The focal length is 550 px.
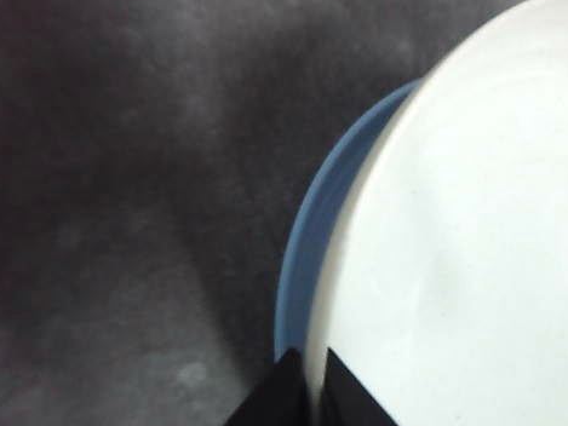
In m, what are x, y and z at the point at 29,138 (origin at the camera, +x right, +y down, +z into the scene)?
(-0.078, -0.023, 0.174)

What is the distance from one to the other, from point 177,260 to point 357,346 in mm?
78

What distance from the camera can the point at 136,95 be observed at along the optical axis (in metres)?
0.19

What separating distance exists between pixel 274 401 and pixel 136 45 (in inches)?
5.48

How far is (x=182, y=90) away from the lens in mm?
195

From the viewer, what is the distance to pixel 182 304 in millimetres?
184

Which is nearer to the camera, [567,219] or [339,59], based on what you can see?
[567,219]

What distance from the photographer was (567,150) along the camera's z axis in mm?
171

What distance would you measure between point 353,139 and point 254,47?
0.165 ft

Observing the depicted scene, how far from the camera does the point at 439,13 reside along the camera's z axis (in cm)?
24.4

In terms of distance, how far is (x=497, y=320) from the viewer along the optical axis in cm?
15.2

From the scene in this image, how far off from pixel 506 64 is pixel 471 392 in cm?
9.1

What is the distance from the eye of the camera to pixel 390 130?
128 mm

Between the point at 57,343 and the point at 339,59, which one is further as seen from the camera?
the point at 339,59

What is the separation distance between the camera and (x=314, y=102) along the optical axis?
0.700 feet

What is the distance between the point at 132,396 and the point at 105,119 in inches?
3.51

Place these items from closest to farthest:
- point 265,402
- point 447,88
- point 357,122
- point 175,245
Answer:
1. point 265,402
2. point 447,88
3. point 175,245
4. point 357,122

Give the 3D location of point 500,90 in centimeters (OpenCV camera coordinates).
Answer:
(6.1, -3.4, 15.3)

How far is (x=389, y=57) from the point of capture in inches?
9.06

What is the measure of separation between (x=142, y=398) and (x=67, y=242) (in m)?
0.05

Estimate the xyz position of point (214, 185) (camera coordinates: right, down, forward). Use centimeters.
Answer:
(-2.4, -0.9, 19.4)

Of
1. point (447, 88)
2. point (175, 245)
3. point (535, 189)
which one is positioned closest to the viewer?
point (447, 88)

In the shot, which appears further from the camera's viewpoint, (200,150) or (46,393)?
(200,150)
